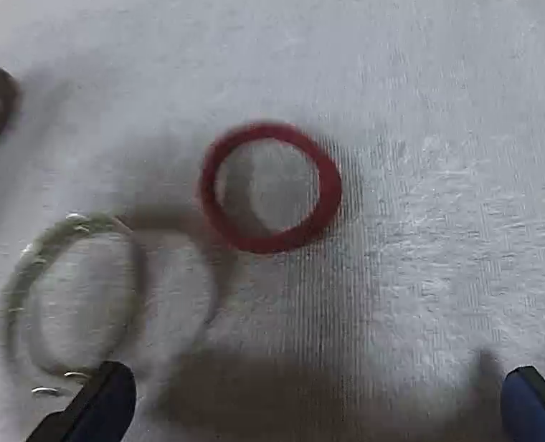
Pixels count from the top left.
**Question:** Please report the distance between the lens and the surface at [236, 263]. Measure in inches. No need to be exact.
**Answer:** 5 in

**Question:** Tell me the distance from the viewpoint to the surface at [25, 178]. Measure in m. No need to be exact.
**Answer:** 0.16 m

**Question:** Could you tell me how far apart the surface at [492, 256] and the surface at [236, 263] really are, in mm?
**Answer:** 78 mm

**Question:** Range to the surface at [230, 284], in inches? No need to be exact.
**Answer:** 5 in

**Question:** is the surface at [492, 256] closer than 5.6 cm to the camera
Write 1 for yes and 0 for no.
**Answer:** 0

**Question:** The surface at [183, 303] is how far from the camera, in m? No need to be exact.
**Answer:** 0.13 m

